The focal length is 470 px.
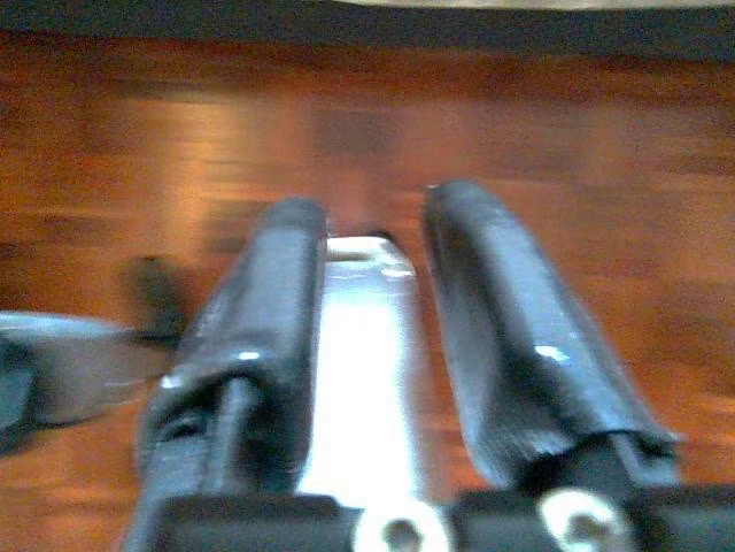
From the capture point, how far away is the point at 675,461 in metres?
0.06

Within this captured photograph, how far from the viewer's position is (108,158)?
0.74m

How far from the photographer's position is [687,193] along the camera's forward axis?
2.485 feet

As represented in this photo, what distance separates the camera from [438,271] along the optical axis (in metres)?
0.09

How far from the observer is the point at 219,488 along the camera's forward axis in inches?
2.26

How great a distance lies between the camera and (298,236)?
72 mm

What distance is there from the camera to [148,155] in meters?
0.73

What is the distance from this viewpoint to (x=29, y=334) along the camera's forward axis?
306 millimetres

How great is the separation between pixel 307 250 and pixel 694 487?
0.194ft

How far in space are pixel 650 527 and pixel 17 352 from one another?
0.35 metres

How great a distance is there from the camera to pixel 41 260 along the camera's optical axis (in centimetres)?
73.9

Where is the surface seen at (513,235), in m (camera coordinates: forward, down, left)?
(0.069, -0.005, -0.023)

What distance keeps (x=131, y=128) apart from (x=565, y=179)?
27.95 inches

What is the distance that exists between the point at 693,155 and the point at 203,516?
93.6 cm

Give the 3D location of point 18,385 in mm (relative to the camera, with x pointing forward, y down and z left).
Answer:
(288, 73, 217)

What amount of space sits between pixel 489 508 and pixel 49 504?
958mm

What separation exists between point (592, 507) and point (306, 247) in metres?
0.05

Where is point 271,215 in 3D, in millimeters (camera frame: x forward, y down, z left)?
(78, -9, 15)
